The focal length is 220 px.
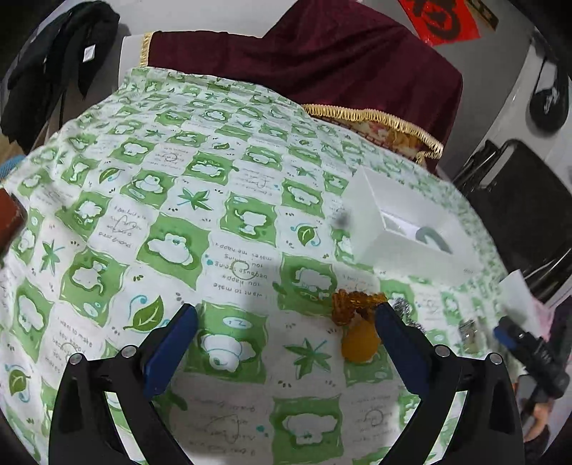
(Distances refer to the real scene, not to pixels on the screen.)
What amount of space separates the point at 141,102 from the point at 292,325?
395 mm

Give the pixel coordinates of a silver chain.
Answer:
[406, 311]

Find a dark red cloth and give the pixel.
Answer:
(322, 54)

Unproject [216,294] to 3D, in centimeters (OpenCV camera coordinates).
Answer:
(-4.2, 3.0, 12.3)

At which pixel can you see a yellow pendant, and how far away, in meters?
[356, 322], 0.130 meters

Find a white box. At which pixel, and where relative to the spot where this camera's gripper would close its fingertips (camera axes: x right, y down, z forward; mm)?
(404, 236), offset (95, -40, 28)

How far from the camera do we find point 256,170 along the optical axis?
0.691 feet

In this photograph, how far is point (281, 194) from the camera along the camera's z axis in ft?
0.66

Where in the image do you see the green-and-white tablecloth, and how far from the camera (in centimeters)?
(179, 215), 14.7 centimeters

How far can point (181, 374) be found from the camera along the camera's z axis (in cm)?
8.8

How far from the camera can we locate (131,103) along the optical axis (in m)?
0.24

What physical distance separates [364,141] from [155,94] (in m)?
0.43

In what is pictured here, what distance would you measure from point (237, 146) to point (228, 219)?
0.384 feet

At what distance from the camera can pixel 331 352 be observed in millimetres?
126

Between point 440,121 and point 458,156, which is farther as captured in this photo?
point 458,156

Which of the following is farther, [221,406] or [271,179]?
[271,179]

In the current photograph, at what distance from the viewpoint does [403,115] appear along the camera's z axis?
1.237 ft

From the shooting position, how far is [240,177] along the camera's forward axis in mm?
196

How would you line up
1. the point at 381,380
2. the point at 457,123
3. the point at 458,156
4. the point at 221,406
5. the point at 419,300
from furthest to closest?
the point at 458,156, the point at 457,123, the point at 419,300, the point at 381,380, the point at 221,406

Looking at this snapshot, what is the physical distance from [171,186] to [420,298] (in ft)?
0.83

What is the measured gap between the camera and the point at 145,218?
13.5 cm

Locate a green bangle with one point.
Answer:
[436, 238]

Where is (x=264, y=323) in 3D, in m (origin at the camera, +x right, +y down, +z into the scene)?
(-0.013, 0.047, 0.124)
